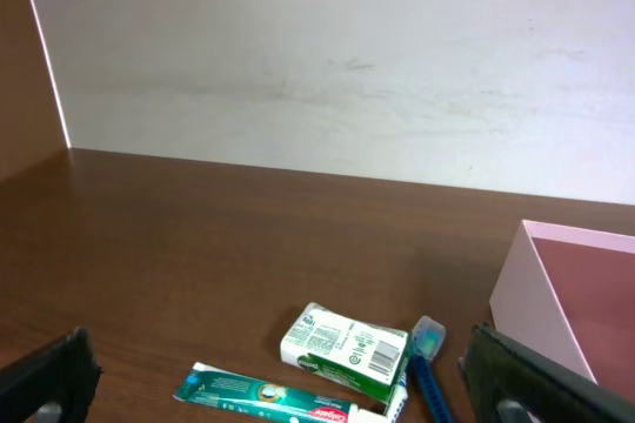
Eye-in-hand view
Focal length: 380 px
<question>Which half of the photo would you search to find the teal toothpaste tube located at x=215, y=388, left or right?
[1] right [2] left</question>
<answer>2</answer>
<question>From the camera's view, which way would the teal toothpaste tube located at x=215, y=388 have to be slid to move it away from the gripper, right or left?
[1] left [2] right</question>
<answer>1</answer>
